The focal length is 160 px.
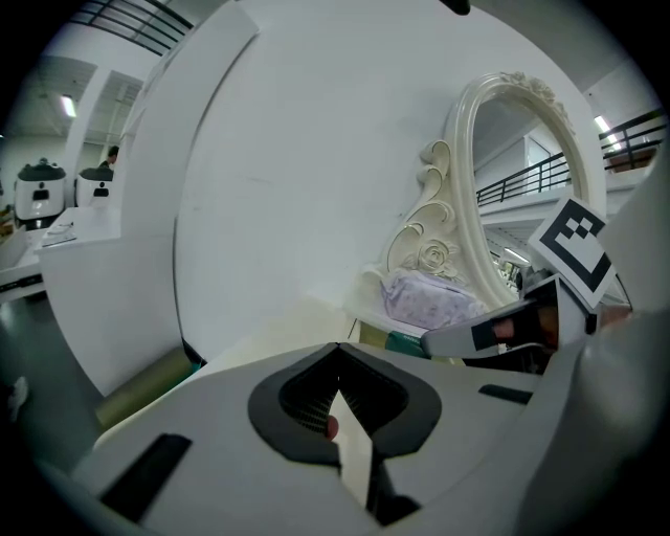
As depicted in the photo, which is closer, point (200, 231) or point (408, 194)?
point (408, 194)

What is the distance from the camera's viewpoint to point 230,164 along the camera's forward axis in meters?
0.394

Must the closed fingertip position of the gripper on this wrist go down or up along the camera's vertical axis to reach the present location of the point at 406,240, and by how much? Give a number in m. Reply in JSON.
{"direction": "up", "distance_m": 0.105}

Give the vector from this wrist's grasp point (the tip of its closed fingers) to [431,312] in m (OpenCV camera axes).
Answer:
(0.117, 0.006, 0.077)

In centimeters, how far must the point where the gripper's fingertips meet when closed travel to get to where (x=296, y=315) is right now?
21.1

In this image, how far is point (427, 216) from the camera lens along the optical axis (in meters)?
0.267

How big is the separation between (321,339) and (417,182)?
1.182 ft

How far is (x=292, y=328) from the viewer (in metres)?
0.260

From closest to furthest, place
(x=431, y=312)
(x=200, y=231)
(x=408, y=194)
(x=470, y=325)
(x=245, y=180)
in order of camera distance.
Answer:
(x=470, y=325)
(x=431, y=312)
(x=408, y=194)
(x=245, y=180)
(x=200, y=231)

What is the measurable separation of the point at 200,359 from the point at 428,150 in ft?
4.140

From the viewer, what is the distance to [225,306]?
49.2 cm

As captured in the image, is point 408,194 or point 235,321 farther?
point 235,321

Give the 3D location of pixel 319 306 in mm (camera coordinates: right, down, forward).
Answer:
(-40, 90, 360)

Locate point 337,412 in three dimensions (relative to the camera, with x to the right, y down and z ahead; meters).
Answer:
(0.001, 0.163, 0.140)

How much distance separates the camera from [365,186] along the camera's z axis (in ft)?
1.046

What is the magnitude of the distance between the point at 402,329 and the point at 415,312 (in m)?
0.027

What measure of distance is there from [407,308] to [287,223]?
32.8 cm

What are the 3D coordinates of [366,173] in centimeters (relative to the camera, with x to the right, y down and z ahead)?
(6.5, -20.6, 31.3)

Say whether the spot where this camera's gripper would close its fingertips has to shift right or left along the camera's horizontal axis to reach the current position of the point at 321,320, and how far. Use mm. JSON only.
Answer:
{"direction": "left", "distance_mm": 38}

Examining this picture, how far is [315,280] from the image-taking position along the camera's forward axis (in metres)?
0.384

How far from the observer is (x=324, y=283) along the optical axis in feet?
1.247

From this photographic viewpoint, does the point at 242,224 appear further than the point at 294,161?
Yes

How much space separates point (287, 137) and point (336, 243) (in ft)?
1.037

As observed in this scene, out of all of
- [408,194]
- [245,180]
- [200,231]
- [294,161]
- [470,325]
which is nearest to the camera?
[470,325]

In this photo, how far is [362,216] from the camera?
33.2 cm

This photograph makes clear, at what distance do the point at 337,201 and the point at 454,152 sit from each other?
0.262 meters

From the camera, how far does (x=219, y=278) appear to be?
476 millimetres
